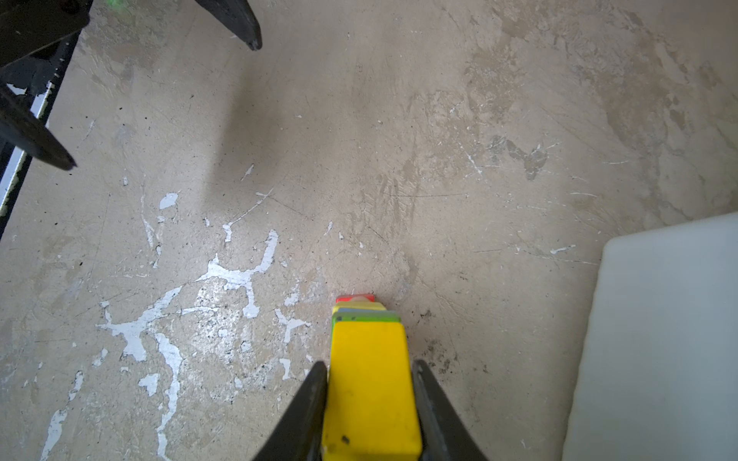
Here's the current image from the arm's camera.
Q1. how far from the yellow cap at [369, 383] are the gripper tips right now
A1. 0.5 cm

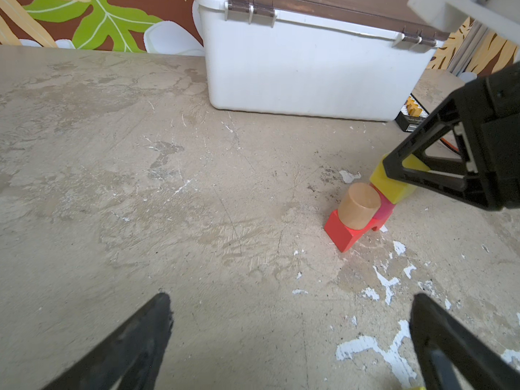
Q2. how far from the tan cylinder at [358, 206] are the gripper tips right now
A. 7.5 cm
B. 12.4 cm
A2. B

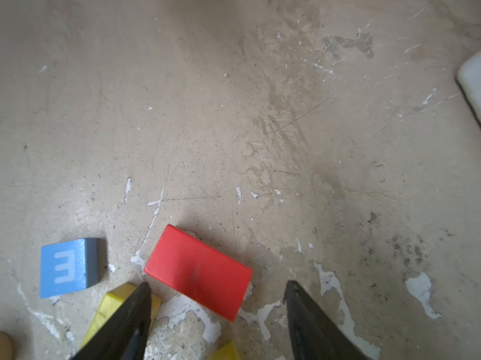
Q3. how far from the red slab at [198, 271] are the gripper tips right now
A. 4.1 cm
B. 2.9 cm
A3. B

